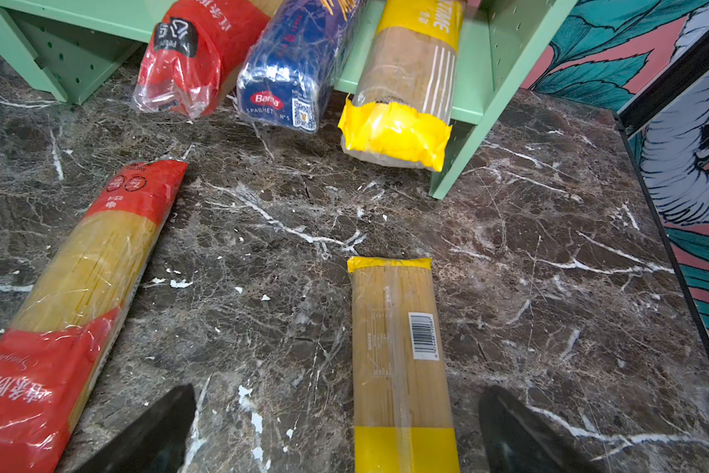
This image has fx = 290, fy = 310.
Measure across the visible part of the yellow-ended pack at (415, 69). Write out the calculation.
Real span ≈ 7.2 cm
Edges: (365, 64), (455, 74)
Apparent span = √((455 − 365)² + (74 − 64)²) = 91 px
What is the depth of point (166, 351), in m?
0.256
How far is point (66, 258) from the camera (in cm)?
25.4
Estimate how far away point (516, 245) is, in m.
0.347
